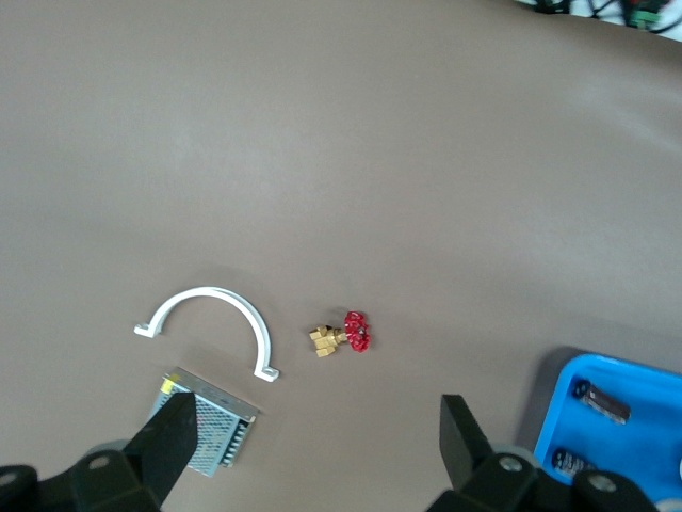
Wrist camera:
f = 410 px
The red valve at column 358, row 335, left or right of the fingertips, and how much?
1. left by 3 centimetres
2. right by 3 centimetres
2. right by 3 centimetres
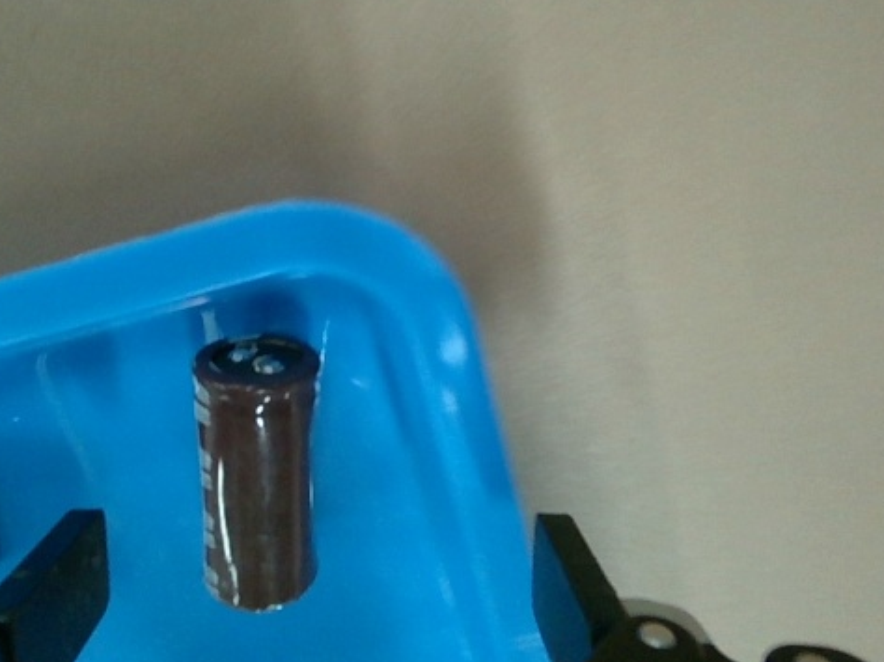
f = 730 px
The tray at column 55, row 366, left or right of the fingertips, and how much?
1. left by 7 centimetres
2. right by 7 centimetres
1. left by 7 centimetres
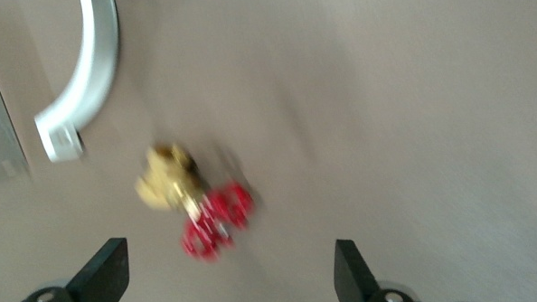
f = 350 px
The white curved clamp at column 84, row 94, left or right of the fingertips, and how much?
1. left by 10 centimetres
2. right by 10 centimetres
1. left by 10 centimetres
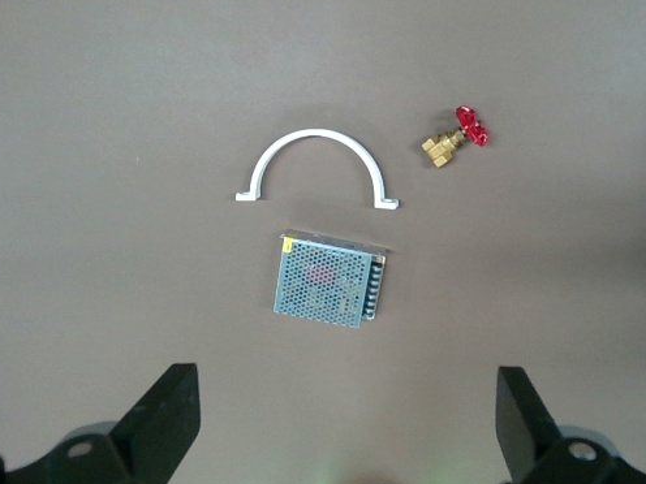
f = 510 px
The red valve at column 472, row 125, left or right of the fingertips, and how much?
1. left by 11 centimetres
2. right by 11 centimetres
2. right by 11 centimetres
